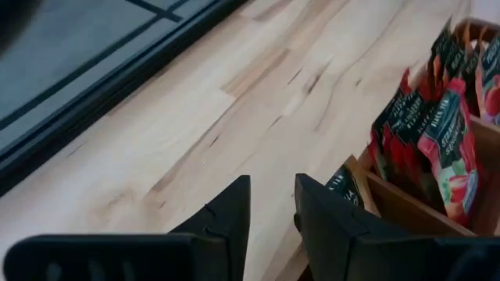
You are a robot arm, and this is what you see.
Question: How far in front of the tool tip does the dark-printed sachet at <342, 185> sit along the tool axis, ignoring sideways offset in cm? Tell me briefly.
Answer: Still 0.8 cm.

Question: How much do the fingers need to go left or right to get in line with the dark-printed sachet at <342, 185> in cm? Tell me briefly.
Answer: It comes to 3.2 cm right.

